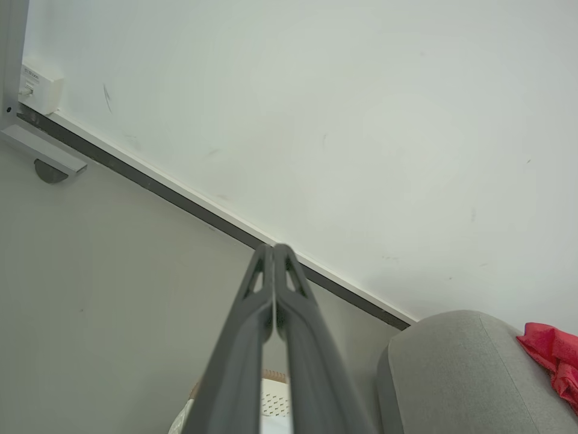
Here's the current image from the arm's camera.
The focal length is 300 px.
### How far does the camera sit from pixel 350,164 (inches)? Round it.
28

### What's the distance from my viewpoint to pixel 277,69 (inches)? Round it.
24

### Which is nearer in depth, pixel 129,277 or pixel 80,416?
pixel 80,416

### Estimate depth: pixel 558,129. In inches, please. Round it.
25

